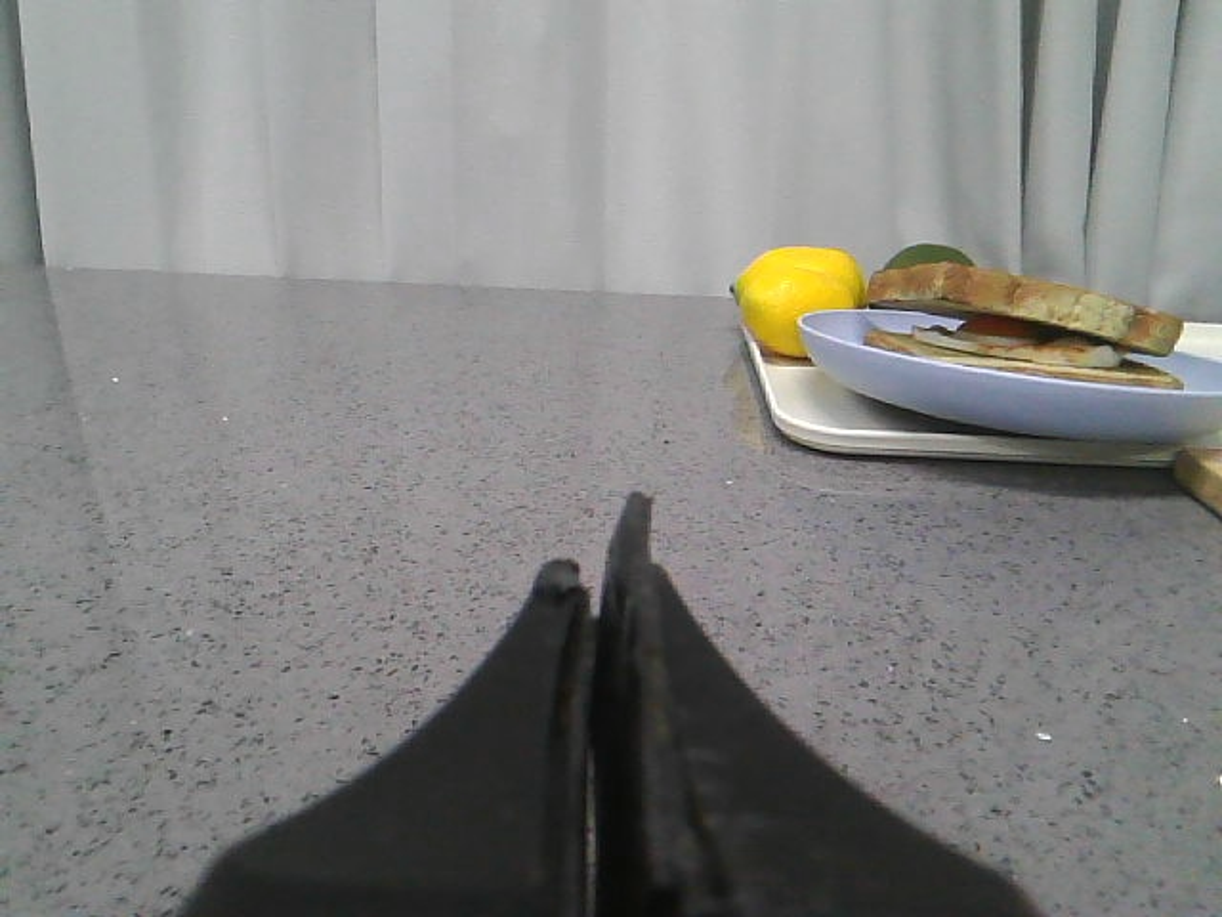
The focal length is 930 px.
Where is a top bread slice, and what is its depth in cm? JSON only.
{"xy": [986, 291], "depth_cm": 45.7}
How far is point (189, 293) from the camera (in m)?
0.73
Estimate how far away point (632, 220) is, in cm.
76.7
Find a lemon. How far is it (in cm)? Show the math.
Location: (774, 295)
Opposite edges: (752, 336), (818, 272)
Apparent size = √((818 - 752)² + (336 - 272)²) = 92 px
Physical size ≈ 5.8 cm
Distance = focal length × physical size / apparent size = 930 × 5.8 / 92 = 58.6 cm
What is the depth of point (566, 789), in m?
0.07
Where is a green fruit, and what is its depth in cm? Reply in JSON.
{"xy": [927, 249], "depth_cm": 63.7}
